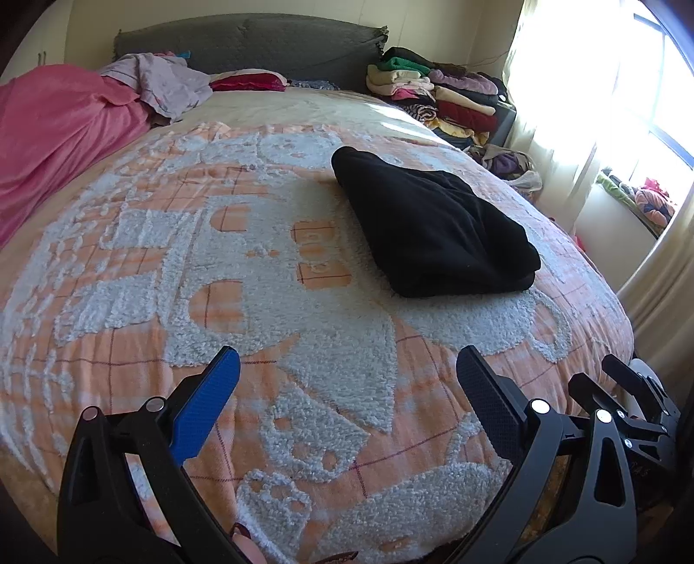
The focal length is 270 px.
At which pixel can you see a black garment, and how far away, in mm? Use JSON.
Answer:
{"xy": [430, 226], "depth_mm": 218}

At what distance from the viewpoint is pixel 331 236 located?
0.276 meters

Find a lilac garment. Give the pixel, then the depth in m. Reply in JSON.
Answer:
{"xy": [169, 83], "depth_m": 0.599}

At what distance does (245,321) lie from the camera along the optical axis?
183 mm

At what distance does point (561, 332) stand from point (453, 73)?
1.977 m

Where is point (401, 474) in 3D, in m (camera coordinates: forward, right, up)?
(0.132, 0.034, -0.124)

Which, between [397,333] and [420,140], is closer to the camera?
[397,333]

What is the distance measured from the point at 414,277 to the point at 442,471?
14.8 centimetres

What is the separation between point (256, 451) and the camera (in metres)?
0.126

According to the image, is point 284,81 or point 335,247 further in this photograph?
point 284,81

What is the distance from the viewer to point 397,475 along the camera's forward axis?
5.18 inches

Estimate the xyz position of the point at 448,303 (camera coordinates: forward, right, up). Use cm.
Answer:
(23.4, 9.4, -2.5)

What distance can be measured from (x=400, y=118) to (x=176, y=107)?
2.864 feet

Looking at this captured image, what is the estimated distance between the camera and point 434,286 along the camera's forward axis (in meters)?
0.225

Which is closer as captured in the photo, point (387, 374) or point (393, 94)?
point (387, 374)

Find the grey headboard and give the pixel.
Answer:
[260, 44]

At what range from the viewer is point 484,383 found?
82 millimetres

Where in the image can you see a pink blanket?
[57, 139]

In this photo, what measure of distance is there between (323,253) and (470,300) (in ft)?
0.497

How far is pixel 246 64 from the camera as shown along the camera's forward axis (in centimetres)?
135.5

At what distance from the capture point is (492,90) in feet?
4.617
